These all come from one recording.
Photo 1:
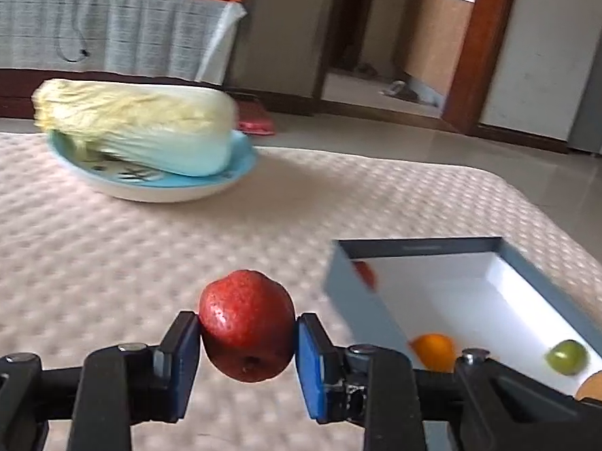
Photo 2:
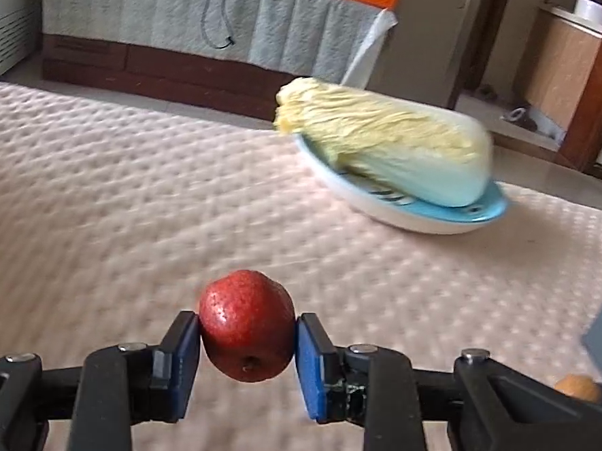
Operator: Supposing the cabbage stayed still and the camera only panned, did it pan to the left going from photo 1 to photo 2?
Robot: yes
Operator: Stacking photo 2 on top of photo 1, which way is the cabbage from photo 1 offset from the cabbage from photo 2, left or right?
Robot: left
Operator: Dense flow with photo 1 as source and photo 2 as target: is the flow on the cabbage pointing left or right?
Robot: right
